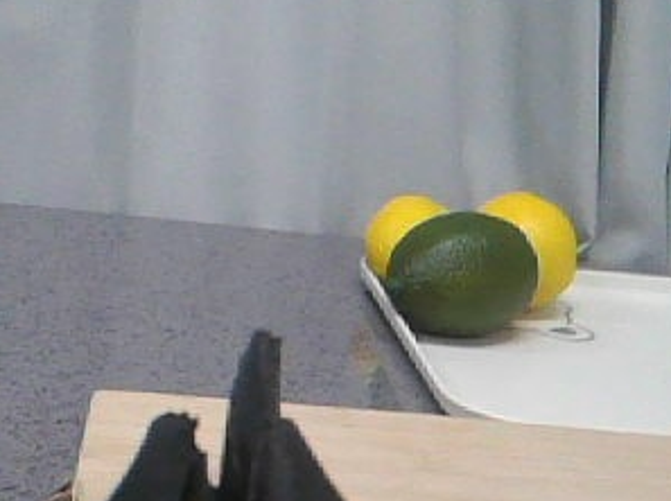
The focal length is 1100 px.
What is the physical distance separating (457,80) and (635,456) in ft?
1.336

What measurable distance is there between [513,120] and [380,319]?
25.2 cm

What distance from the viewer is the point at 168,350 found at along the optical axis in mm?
517

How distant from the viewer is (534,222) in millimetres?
633

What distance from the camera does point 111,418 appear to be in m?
0.392

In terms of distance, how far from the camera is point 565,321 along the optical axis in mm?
650

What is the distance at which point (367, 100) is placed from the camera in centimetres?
78.0

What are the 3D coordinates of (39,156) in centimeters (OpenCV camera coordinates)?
(-20.4, -6.5, 74.9)

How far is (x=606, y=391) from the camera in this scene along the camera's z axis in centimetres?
54.1

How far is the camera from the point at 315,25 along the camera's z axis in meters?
0.757

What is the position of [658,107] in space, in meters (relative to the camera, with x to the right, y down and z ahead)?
(0.225, -0.101, 0.803)

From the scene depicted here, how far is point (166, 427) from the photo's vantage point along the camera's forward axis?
115mm

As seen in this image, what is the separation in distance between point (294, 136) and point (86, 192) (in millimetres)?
151

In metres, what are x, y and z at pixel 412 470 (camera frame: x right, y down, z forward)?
(0.026, 0.076, 0.389)

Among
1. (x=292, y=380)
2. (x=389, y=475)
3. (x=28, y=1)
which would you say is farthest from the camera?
(x=28, y=1)

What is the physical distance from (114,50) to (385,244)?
245mm

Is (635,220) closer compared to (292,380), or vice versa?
(292,380)

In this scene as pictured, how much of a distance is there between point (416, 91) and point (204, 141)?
153 millimetres

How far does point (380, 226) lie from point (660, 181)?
273 mm

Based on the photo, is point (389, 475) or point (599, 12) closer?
point (389, 475)

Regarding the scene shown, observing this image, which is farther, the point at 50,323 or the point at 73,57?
the point at 73,57

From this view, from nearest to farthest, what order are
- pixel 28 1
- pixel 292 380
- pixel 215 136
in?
pixel 292 380 → pixel 28 1 → pixel 215 136

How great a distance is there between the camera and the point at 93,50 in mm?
735
